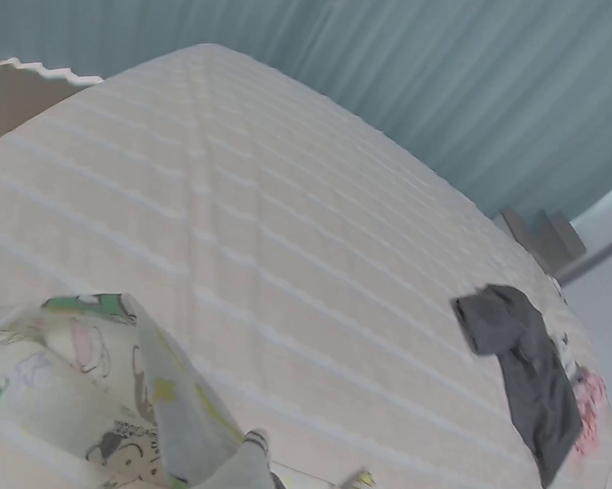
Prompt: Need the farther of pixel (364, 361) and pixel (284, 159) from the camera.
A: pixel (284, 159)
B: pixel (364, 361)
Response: A

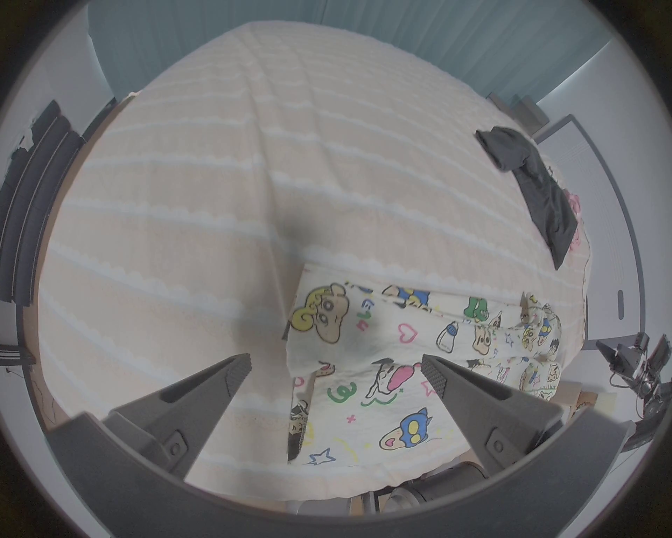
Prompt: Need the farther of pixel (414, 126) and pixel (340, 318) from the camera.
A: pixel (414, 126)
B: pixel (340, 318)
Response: A

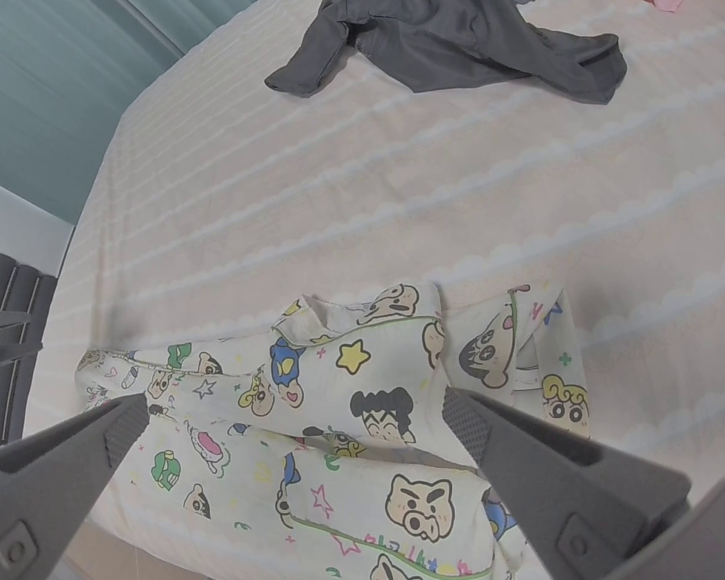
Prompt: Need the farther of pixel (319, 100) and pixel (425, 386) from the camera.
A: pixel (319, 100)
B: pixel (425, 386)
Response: A

